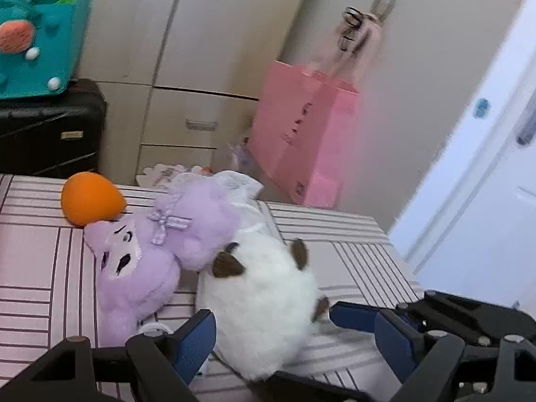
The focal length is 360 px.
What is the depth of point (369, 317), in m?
0.217
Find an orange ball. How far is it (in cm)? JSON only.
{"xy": [91, 198], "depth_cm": 22.6}
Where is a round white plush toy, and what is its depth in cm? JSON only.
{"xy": [259, 288], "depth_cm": 18.4}
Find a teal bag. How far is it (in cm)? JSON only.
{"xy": [30, 40], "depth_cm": 45.6}
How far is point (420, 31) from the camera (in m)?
0.557
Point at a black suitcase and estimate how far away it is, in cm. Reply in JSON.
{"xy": [40, 136], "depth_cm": 58.7}
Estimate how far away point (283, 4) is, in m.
0.855
